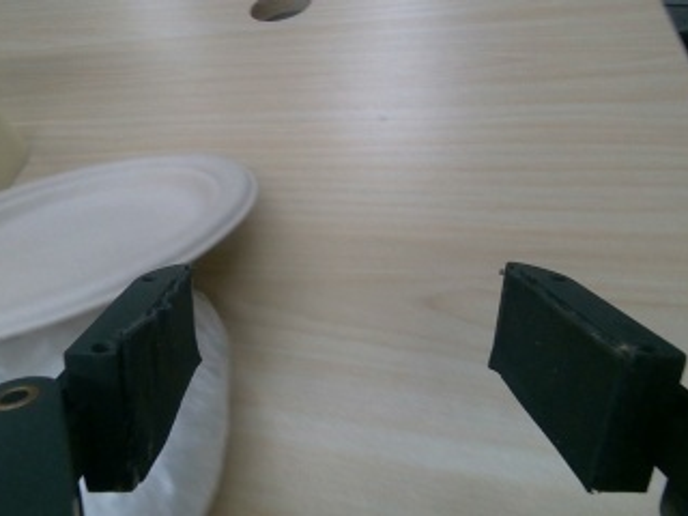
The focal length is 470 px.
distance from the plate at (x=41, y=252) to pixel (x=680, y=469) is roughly 0.240 m
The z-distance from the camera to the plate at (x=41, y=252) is 0.211 m.
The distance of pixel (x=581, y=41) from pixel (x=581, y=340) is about 0.277 m.
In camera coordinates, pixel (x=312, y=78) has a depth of 0.301 m.
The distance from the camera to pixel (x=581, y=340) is 0.077 m.
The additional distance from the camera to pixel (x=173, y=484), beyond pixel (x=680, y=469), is 0.068 m.
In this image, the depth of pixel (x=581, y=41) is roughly 0.291 m.
